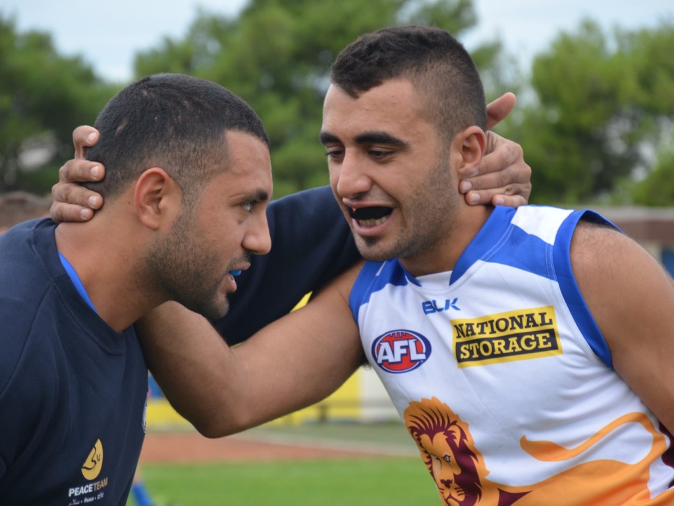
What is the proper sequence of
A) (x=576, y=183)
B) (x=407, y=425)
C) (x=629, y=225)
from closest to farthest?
(x=407, y=425) < (x=629, y=225) < (x=576, y=183)

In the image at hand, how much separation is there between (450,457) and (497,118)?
1.31 metres

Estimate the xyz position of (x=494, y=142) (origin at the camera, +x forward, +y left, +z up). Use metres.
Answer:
(3.55, -0.59, 0.41)

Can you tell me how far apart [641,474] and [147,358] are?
171 cm

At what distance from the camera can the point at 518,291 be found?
316 centimetres

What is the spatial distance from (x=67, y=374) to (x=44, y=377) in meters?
0.12

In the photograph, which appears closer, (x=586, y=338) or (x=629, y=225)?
(x=586, y=338)

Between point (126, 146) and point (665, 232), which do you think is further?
point (665, 232)

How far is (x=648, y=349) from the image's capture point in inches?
118

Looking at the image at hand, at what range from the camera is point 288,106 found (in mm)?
34180

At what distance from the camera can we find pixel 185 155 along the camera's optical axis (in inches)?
116

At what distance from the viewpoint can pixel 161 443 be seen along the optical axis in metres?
21.9

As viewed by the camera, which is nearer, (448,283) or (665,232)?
(448,283)

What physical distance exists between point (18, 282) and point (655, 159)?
3687cm

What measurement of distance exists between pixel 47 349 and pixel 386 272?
1437 mm

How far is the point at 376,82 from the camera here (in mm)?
3257

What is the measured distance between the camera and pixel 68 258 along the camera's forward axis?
9.43 ft

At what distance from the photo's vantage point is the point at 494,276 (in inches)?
127

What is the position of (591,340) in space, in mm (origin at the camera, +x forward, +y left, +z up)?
(3049, -821, -281)

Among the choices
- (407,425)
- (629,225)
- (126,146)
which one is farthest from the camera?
(629,225)

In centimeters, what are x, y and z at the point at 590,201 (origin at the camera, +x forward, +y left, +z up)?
(3823, -1027, 208)

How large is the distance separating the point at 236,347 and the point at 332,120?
3.09 ft

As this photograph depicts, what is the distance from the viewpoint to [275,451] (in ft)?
67.2
